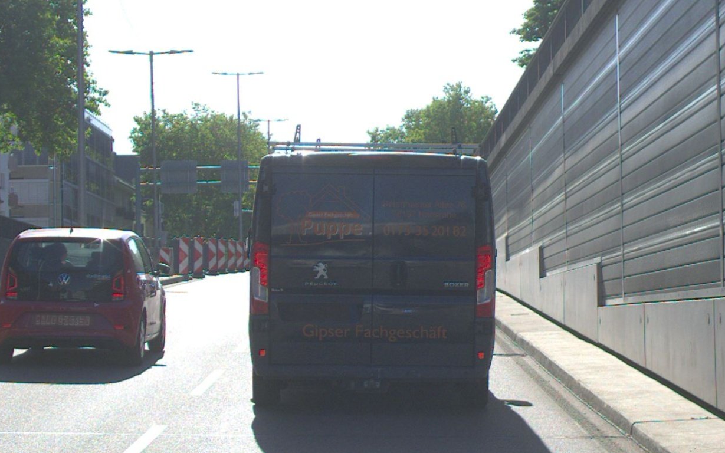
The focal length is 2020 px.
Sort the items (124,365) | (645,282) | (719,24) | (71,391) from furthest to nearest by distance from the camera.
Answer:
1. (124,365)
2. (645,282)
3. (71,391)
4. (719,24)

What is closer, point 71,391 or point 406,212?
point 406,212

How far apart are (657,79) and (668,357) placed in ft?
8.95

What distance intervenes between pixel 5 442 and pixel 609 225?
10816 mm

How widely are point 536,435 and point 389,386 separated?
133 centimetres

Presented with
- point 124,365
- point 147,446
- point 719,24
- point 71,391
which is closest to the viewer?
point 147,446

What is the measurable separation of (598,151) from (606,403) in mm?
7620

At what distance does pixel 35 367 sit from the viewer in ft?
70.6

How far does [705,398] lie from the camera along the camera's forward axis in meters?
16.7

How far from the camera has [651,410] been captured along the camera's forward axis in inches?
629

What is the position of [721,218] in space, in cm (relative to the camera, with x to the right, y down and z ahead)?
(279, -6, 1566)

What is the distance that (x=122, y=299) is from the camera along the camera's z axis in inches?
832

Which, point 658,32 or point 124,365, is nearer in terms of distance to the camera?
point 658,32

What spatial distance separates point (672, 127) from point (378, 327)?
3908 millimetres

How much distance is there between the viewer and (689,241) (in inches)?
679

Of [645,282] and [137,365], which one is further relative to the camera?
[137,365]

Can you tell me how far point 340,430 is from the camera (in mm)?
15445

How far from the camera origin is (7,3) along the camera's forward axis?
255ft

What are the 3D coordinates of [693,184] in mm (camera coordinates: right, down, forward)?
(2764, -345, 16862)

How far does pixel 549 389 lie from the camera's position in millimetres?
19903

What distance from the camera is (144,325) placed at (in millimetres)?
21021

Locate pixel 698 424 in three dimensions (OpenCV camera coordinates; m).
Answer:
(2.47, 1.44, 14.79)

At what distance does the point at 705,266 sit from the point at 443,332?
7.32ft
